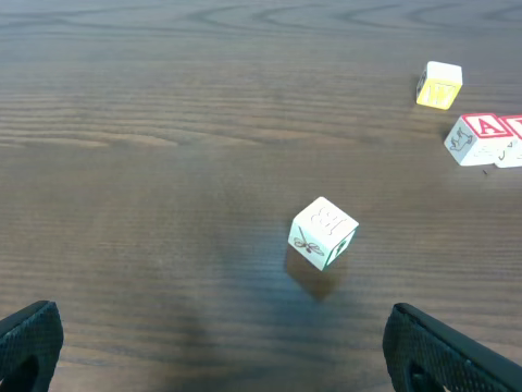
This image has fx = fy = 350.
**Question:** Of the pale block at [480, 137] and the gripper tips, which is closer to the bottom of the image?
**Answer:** The gripper tips

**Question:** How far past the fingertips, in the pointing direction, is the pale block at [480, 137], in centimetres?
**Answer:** ~19.2cm

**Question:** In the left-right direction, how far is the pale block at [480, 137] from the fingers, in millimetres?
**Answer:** Right: 201mm

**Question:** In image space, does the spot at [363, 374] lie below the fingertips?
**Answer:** Yes

